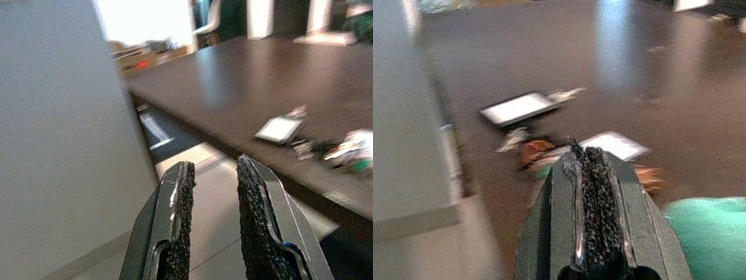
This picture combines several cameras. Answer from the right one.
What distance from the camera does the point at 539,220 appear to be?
7.9 centimetres

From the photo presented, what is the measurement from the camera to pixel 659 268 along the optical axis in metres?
0.069

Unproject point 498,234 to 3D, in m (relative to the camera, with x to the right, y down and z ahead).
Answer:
(-0.051, 0.079, 0.284)

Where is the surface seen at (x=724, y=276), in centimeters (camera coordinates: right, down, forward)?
(9.7, 8.0, 20.2)

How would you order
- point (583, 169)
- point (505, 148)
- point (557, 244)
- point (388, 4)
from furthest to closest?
1. point (388, 4)
2. point (505, 148)
3. point (583, 169)
4. point (557, 244)

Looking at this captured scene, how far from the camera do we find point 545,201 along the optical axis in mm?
84

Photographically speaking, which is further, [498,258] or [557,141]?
[557,141]

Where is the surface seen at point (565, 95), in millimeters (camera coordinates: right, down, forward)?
(9, -66, 496)

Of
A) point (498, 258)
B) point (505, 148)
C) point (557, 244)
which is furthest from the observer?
point (505, 148)

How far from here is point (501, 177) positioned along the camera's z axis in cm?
34.3

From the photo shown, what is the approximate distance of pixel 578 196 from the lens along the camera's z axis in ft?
0.273

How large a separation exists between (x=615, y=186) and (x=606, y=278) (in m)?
0.023

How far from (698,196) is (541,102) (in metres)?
0.246

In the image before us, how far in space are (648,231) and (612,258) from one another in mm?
11

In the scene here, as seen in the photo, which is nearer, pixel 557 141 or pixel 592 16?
pixel 557 141

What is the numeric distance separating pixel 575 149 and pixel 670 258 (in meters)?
0.043

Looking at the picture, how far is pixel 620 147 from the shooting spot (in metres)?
0.380

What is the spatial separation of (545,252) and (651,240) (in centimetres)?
2.3

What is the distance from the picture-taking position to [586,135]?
40.4 cm

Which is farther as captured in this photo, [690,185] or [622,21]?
[622,21]

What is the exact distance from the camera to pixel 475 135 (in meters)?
0.409

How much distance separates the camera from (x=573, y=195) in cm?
8.3

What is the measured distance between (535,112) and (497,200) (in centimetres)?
16.3
